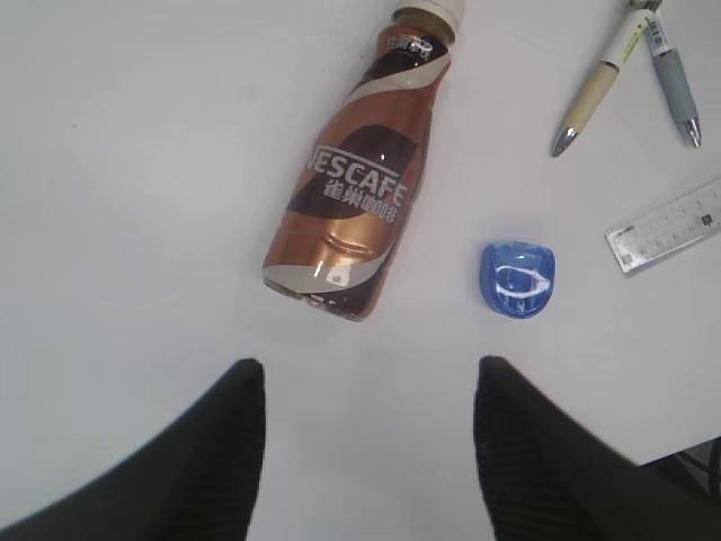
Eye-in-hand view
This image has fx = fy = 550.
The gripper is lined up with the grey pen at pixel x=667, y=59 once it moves 16.5 cm to the right and 6.1 cm up.
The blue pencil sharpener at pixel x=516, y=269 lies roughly 19.0 cm from the fingertips.
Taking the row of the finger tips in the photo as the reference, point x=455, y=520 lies below it.
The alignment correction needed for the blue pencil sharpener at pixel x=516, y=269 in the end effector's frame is 7.8 cm to the right and 4.1 cm down.
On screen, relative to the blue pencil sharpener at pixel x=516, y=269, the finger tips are lower.
